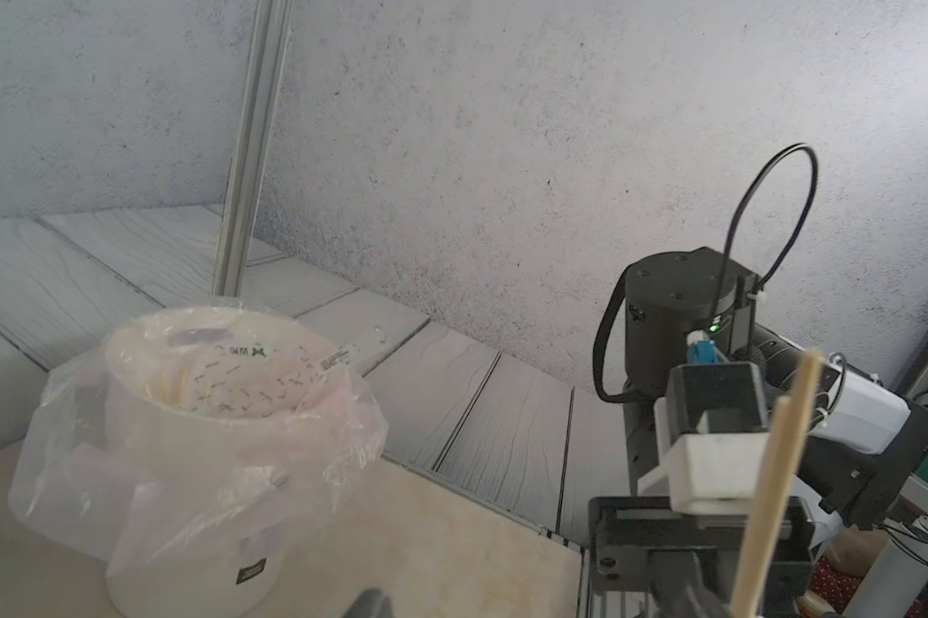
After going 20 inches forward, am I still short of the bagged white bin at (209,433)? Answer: no
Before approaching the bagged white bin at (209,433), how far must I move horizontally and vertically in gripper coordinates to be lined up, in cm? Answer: 23.8 centimeters left and 15.6 centimeters down
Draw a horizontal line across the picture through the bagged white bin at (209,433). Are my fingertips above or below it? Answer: below
